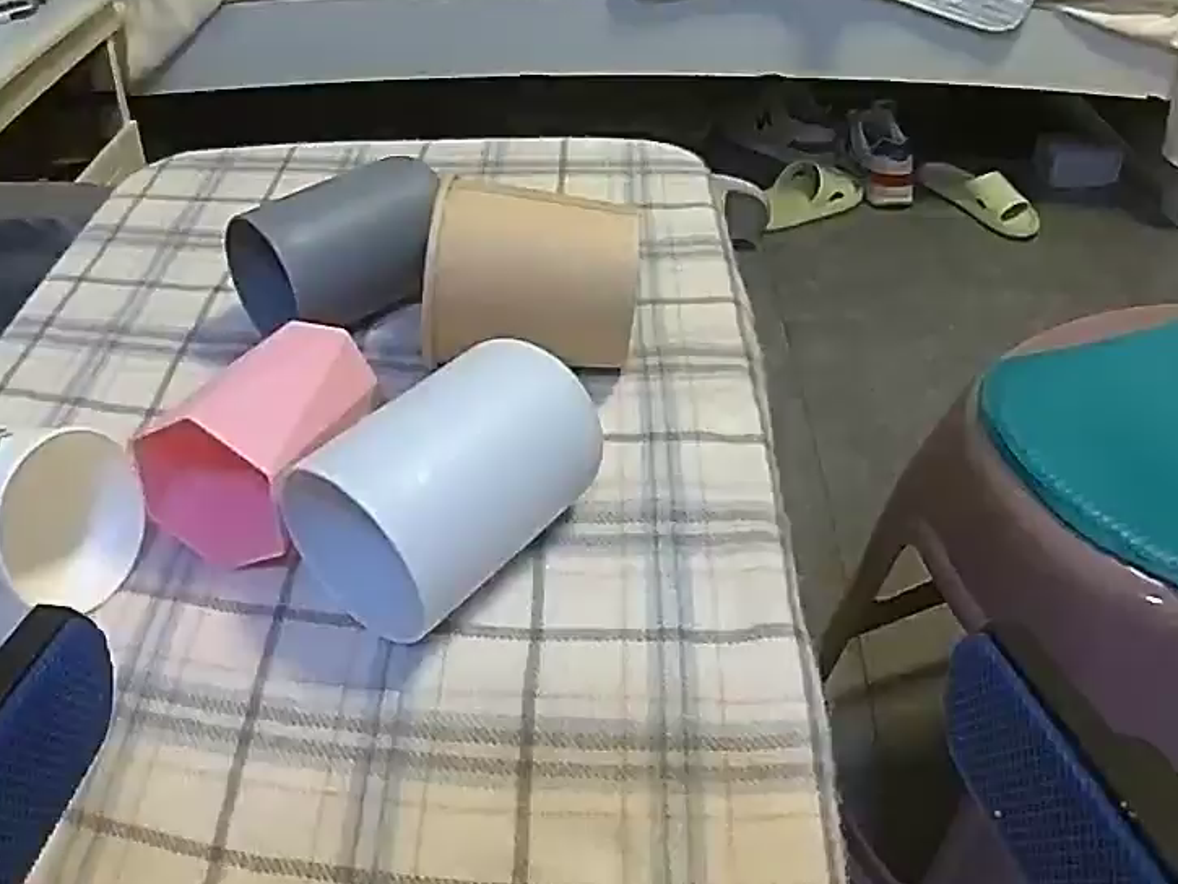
Which side of the grey cup seen at (330, 254) would you tap to send it toward the middle of the picture, left or right?
1) right
2) left
2)
Which side of the frame, left or right, would you cut away to lose the tan cup seen at (546, 268) while keeping the grey cup seen at (330, 254)?
1) left
2) right
2)
Looking through the camera, which side of the pink hexagonal cup seen at (212, 459) does the tan cup seen at (546, 268) not sit on, left or right?
1) left
2) right
1)
If you slide a card upward over the picture from the bottom, which of the pink hexagonal cup seen at (212, 459) or the tan cup seen at (546, 268) disappears sooner?
1) the tan cup
2) the pink hexagonal cup
2)
If the image were flipped so that left becomes right, which side of the pink hexagonal cup seen at (212, 459) would the plain white cup seen at (411, 511) be on, right or left?
1) right
2) left
2)
